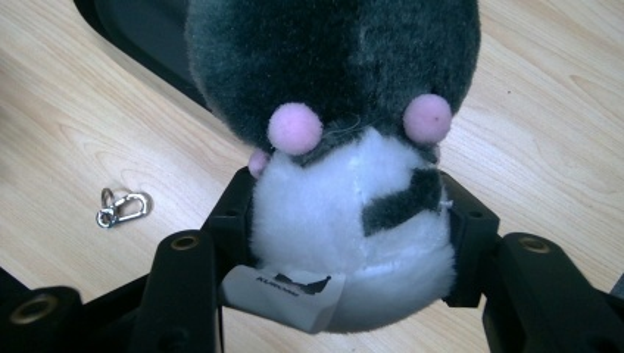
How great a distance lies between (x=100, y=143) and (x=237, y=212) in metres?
0.278

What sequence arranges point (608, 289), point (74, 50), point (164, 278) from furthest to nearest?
1. point (74, 50)
2. point (608, 289)
3. point (164, 278)

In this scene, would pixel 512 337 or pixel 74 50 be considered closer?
pixel 512 337

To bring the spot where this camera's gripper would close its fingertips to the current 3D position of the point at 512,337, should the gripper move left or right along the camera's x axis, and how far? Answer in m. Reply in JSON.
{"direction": "right", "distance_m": 0.032}

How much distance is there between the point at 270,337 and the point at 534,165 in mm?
269

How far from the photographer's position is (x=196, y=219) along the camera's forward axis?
0.284 meters

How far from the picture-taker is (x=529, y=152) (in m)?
0.266

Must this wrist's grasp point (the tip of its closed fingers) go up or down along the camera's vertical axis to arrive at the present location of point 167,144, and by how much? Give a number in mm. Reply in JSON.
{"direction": "up", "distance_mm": 38}

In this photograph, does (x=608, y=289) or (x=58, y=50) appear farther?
(x=58, y=50)

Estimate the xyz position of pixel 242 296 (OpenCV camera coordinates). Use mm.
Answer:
(-15, 26, 69)

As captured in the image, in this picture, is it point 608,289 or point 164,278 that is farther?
point 608,289

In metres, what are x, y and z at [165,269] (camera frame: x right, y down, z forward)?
(-0.029, 0.019, 0.064)

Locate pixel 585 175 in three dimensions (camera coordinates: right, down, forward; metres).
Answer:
(0.228, -0.001, 0.263)

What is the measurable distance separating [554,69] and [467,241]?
0.274m

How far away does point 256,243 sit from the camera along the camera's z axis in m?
0.082

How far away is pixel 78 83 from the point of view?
29.6 centimetres

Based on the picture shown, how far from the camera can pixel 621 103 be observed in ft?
0.865

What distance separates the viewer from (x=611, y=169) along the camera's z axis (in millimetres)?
262

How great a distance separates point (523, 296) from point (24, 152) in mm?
392

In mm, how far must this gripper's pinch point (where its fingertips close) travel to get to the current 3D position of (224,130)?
199

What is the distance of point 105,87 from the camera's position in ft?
0.964

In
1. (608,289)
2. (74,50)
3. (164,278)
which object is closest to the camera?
(164,278)

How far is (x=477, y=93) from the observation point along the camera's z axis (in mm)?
270

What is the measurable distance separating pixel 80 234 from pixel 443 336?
0.334 metres

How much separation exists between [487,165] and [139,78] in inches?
12.54

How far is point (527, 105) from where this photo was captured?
0.879 feet

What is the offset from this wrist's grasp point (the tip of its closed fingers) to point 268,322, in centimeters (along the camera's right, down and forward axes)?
(-4.6, 11.8, 16.4)
